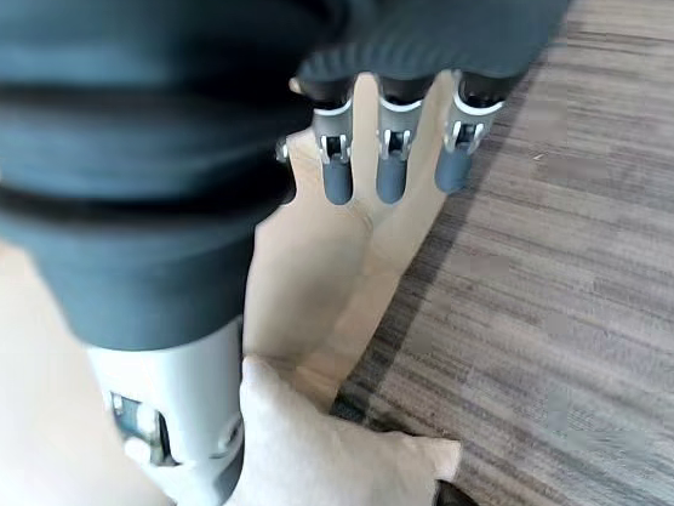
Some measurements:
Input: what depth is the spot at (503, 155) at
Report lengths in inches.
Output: 26.9 in
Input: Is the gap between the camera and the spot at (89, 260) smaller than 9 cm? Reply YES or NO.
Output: YES
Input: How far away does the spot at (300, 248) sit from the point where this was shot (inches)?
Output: 14.1 in
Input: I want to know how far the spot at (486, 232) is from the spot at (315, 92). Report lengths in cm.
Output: 57.9 cm
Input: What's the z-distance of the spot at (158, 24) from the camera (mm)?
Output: 40 mm
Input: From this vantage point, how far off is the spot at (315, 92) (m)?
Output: 0.113 m
